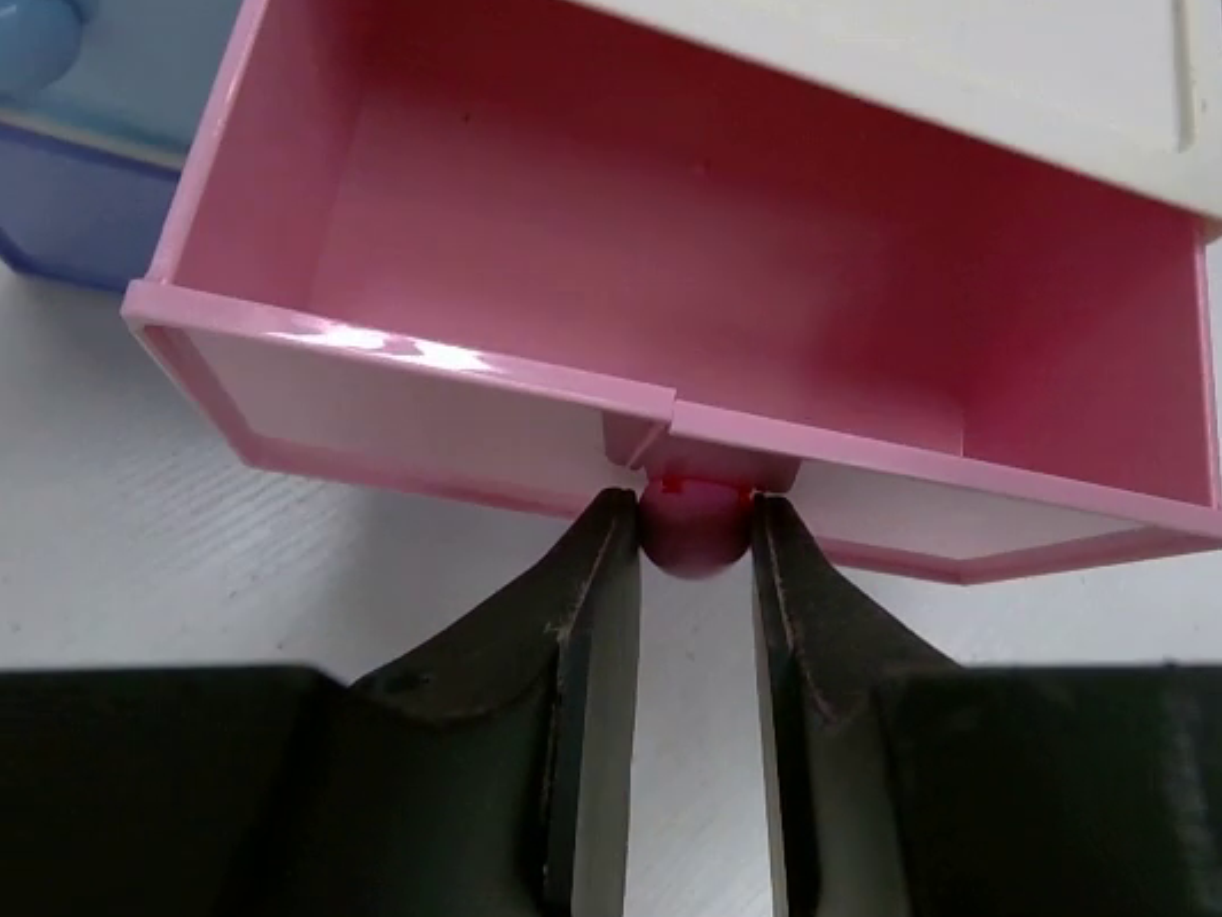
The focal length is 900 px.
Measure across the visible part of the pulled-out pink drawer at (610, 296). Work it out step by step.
Physical size ≈ 14.8 cm
Endpoints: (191, 161), (1219, 494)
Apparent size = sqrt((1219 - 191)^2 + (494 - 161)^2) = 1081 px
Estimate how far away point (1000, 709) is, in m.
0.03
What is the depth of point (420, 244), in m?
0.18
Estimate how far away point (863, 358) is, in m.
0.20
